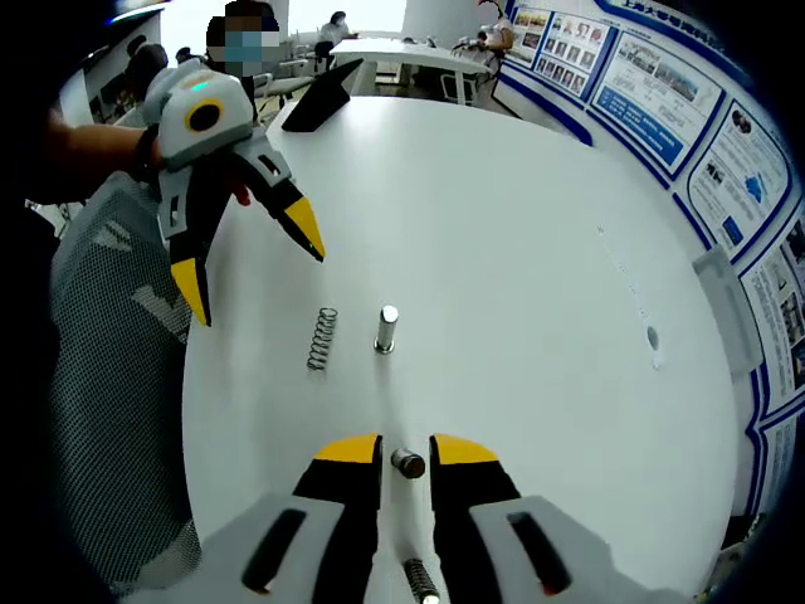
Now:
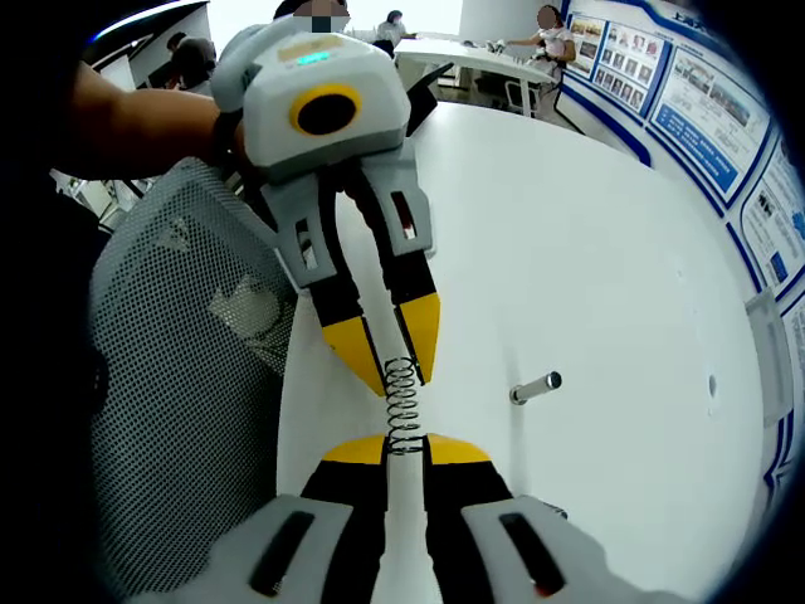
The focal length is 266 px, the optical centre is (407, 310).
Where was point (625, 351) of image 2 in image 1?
[524, 301]
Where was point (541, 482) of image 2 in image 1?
[425, 435]
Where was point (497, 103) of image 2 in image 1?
[434, 96]
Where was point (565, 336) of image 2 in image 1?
[443, 288]
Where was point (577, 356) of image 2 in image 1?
[459, 306]
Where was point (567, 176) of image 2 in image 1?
[469, 149]
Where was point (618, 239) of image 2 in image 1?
[520, 199]
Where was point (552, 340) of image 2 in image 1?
[428, 292]
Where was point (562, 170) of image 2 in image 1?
[465, 144]
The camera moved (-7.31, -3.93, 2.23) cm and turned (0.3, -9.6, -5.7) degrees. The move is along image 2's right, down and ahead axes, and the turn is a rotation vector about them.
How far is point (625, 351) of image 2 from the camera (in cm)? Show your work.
Match in image 1: (524, 301)
Lens distortion: too large to triangulate
Depth by eye: about 21.6 cm
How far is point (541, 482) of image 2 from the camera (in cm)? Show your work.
Match in image 1: (425, 435)
Lens distortion: too large to triangulate
Depth by eye: about 16.2 cm
